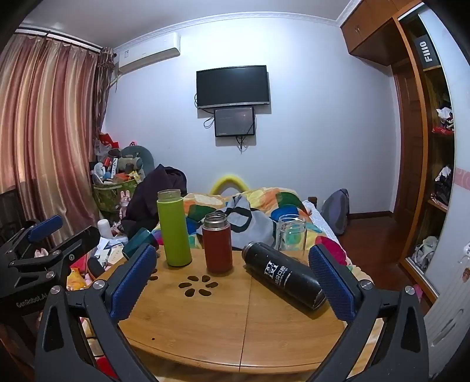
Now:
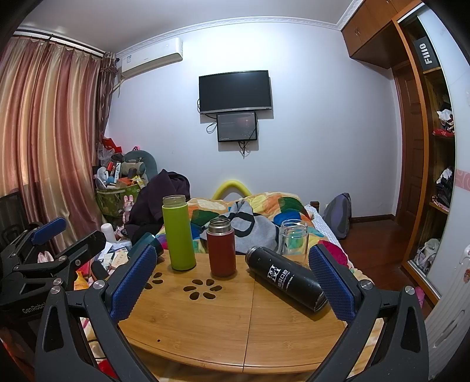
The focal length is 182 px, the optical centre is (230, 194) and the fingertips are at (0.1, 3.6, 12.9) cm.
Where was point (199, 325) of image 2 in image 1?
[194, 323]
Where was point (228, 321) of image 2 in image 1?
[225, 318]
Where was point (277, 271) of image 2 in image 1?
[274, 267]
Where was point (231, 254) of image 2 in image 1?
[227, 249]
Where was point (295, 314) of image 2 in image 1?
[292, 312]
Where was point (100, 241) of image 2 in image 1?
[95, 236]
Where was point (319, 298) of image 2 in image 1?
[317, 296]
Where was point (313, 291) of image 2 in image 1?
[312, 288]
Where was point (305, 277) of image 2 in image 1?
[304, 274]
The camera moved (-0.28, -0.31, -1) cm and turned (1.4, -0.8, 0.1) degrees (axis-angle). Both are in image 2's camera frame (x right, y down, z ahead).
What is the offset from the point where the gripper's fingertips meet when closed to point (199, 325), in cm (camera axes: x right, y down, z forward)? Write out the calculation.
In image 1: (194, 323)
Lens distortion: too large to triangulate
Depth by eye ≈ 24.3 cm
Right of the camera ≈ -5.2 cm
Down from the camera ≈ 21.7 cm
From the fingertips = (right, down, depth) - fingertips = (-5.2, 21.7, 24.3) - (0.1, 3.6, 12.9) = (-5.3, 18.1, 11.4) cm
Between the fingers? no
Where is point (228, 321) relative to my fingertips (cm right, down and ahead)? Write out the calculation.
In image 1: (225, 318)
Lens distortion: too large to triangulate
Depth by eye ≈ 25.4 cm
Right of the camera ≈ -0.3 cm
Down from the camera ≈ 21.3 cm
From the fingertips = (right, down, depth) - fingertips = (-0.3, 21.3, 25.4) - (0.1, 3.6, 12.9) = (-0.4, 17.7, 12.5) cm
Between the fingers? no
